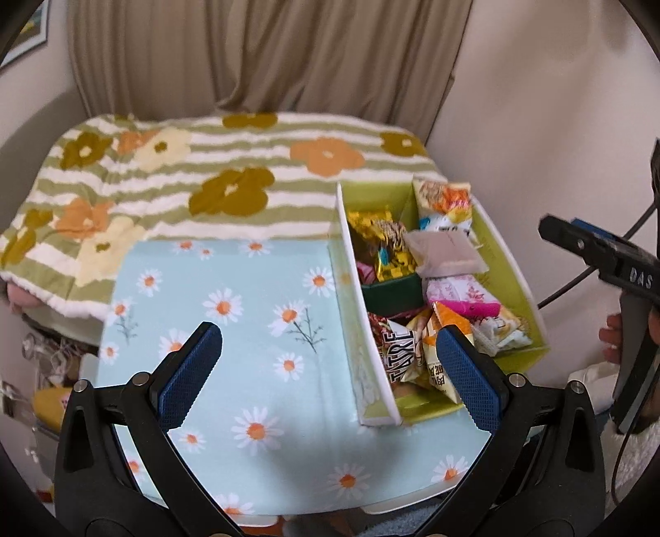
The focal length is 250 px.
<question>Distance from camera: which is greater, pixel (270, 154) or pixel (131, 291)?</question>
<answer>It would be pixel (270, 154).</answer>
<question>How far is the dark green packet seen at (391, 291) from the pale pink packet seen at (447, 251)?</question>
<answer>Straight line: 8.9 centimetres.</answer>
<question>Along the viewing direction, how far away is pixel (226, 316)?</question>
<answer>I'd estimate 33.9 centimetres.</answer>
<question>what depth is the striped flower blanket seen at (206, 181) at</question>
<answer>The striped flower blanket seen at (206, 181) sits about 77.2 centimetres away.</answer>
<question>Range to the green-lined box seen at (512, 267)?</question>
<answer>Roughly 31.0 centimetres from the viewpoint.</answer>
<question>Is pixel (138, 160) more in the foreground than the dark green packet seen at (391, 291)? Write 1 for yes and 0 for no.</question>
<answer>0</answer>
<question>quick q: pixel (485, 317) farther from cam than the daisy tablecloth seen at (231, 314)? Write 1 for yes and 0 for no.</question>
<answer>0</answer>
